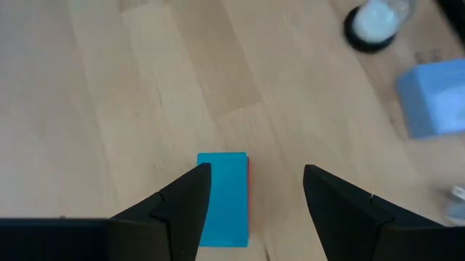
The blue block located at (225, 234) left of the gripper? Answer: Yes.
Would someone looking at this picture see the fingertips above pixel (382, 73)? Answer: No.
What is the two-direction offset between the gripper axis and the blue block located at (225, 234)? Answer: Left: 0.016 m; down: 0.050 m.
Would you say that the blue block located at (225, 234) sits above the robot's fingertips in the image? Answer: No.
